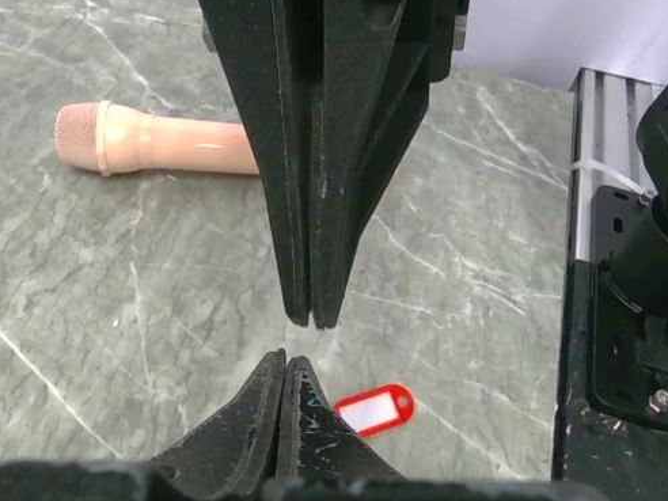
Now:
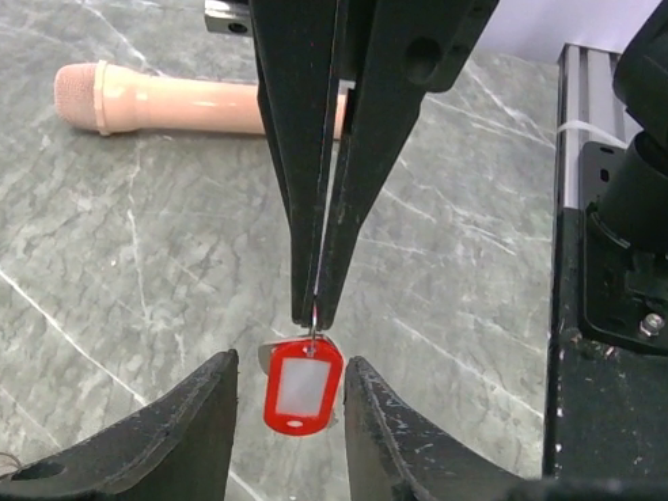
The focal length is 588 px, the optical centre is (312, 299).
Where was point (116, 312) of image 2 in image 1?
[118, 380]
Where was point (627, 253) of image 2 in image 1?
[639, 318]
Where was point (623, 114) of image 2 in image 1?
[638, 156]
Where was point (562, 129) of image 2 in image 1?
[576, 168]
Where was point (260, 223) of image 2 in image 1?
[265, 277]
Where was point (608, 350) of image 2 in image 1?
[616, 425]
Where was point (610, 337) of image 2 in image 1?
[617, 411]
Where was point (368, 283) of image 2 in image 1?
[374, 347]
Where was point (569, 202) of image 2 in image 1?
[580, 254]
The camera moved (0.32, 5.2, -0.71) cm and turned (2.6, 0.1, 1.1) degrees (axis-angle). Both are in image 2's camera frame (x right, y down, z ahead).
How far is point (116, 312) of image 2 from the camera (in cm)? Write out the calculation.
In image 1: (118, 380)
Lens distortion: small
Corrected for the turn = (118, 380) rotated by (-2.6, -0.1, -1.1) degrees = (117, 411)
Shift in y = 411 − 312 = 99 px
Pixels from centre = 411 − 299 = 112 px
Depth = (focal length × move down − pixels from centre × move ahead) ÷ shift = (588 × 5.2 − 112 × (-0.71)) ÷ 99 = (3057.6 − (-79.52)) ÷ 99 = 3137.12 ÷ 99 = 31.7 cm
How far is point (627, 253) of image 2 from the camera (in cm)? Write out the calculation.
In image 1: (639, 318)
Lens distortion: small
Corrected for the turn = (639, 318) rotated by (-2.6, -0.1, -1.1) degrees = (639, 338)
Shift in y = 338 − 253 = 85 px
Pixels from centre = 338 − 299 = 39 px
Depth = (focal length × move down − pixels from centre × move ahead) ÷ shift = (588 × 5.2 − 39 × (-0.71)) ÷ 85 = (3057.6 − (-27.69)) ÷ 85 = 3085.29 ÷ 85 = 36.3 cm
